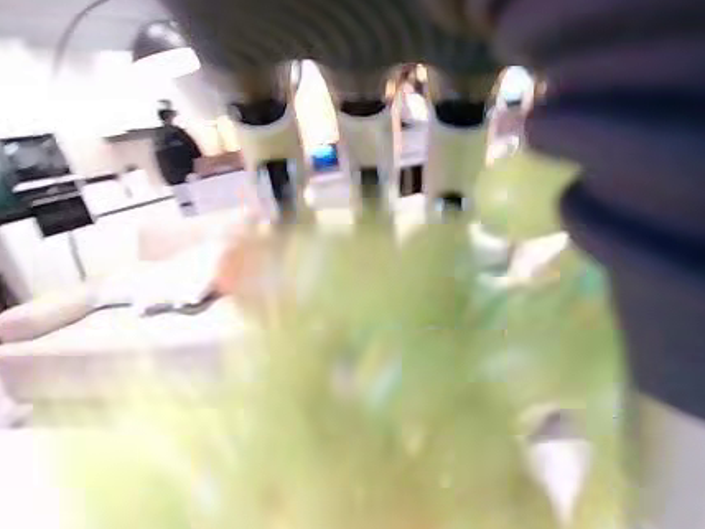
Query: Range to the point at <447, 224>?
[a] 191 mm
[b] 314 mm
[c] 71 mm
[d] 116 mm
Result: [d] 116 mm
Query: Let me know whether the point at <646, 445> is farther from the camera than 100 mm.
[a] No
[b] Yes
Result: [a] No
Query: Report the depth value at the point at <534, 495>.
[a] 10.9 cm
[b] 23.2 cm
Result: [a] 10.9 cm
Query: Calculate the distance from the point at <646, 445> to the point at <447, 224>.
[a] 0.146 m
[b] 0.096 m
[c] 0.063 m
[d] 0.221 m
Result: [c] 0.063 m
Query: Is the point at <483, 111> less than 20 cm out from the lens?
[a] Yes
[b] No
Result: [a] Yes
